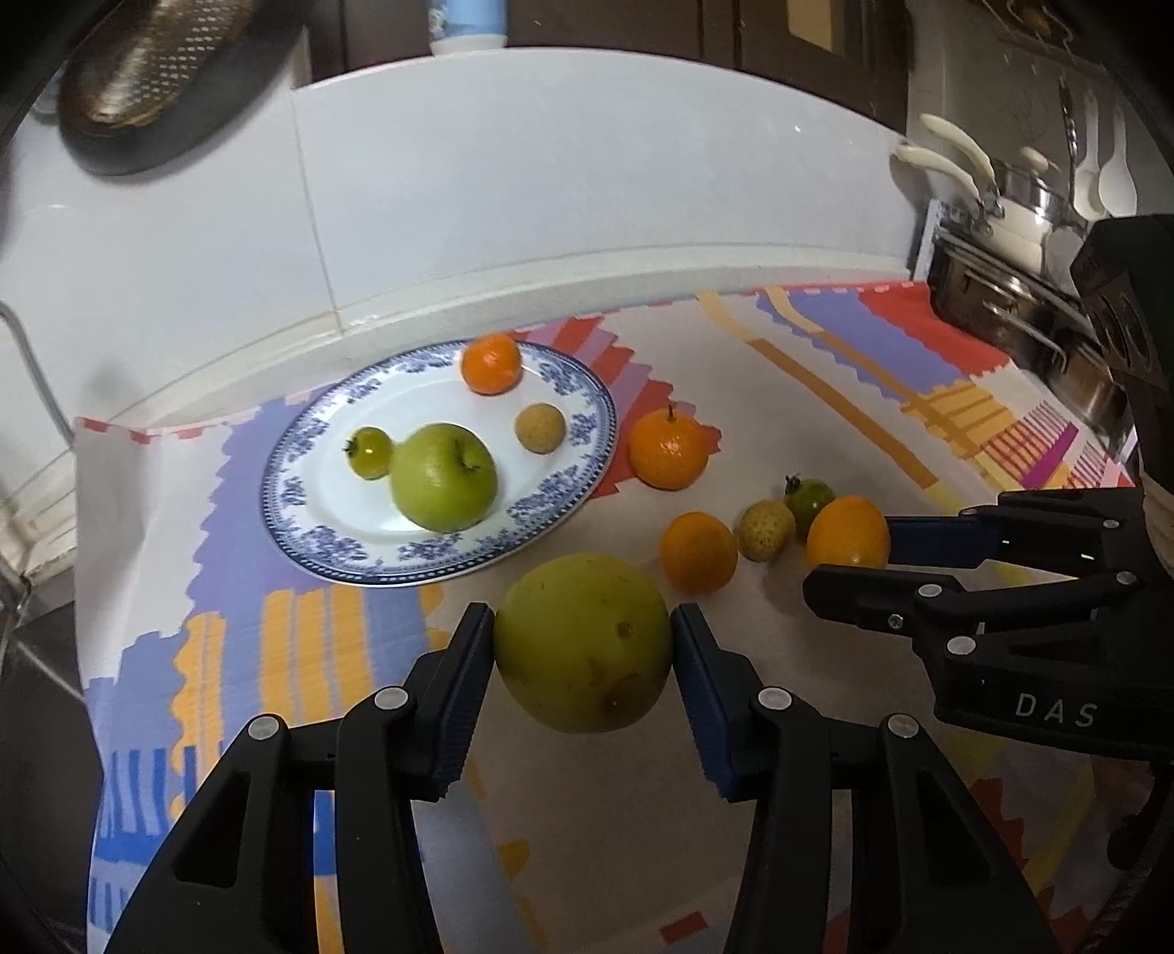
1. Measured from the camera, what are the coordinates of the tangerine along x right, y down, z forward? Please use inches.
-2.2, -3.3, 10.7
2. x, y, z in inches of the green apple relative to the camera (x right, y down, z forward)?
-2.2, -0.3, 7.1
